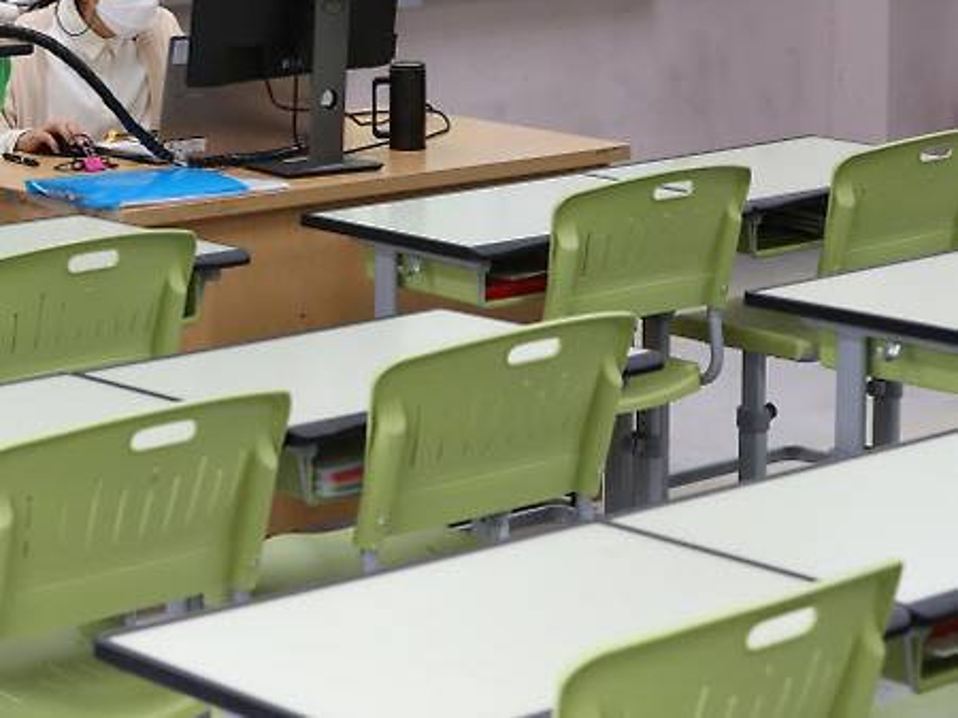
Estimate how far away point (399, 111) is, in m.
8.671
